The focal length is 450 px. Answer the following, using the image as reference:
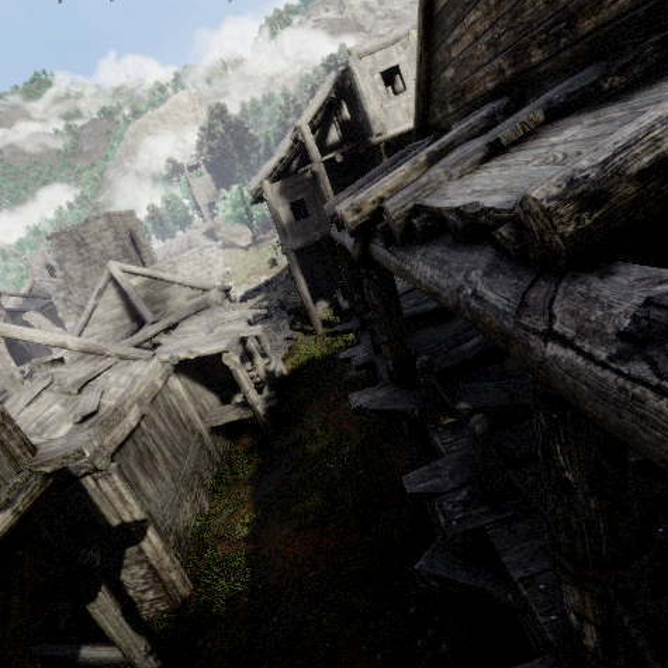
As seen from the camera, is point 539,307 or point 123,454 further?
point 123,454

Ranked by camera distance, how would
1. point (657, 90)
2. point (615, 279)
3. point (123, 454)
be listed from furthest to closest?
1. point (123, 454)
2. point (657, 90)
3. point (615, 279)

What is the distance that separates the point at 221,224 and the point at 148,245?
25259 millimetres

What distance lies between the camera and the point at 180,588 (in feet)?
35.6

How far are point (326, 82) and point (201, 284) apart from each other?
37.0 ft

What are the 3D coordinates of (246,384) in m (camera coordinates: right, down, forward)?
(-2.93, 1.65, 15.00)

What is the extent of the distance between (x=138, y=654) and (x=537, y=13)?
11722 mm

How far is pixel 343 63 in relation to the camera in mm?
15820

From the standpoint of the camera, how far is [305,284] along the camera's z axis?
72.0 ft

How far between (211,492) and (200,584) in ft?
12.2

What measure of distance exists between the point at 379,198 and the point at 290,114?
6999 centimetres

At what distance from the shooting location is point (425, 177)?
419 cm

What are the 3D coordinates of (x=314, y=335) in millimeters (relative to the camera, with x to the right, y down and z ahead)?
(-1029, 12, 22682)

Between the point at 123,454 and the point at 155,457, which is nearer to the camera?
the point at 123,454

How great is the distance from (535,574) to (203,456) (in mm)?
12989

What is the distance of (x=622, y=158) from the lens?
1955 mm

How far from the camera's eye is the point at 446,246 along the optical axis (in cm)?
340

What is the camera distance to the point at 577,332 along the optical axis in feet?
5.86

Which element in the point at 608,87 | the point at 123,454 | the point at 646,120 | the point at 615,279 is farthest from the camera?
the point at 123,454

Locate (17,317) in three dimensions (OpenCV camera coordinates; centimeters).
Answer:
(-3025, -169, 4165)

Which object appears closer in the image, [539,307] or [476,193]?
[539,307]

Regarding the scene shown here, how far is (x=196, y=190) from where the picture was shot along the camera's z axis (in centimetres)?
6661

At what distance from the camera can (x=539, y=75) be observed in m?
5.15
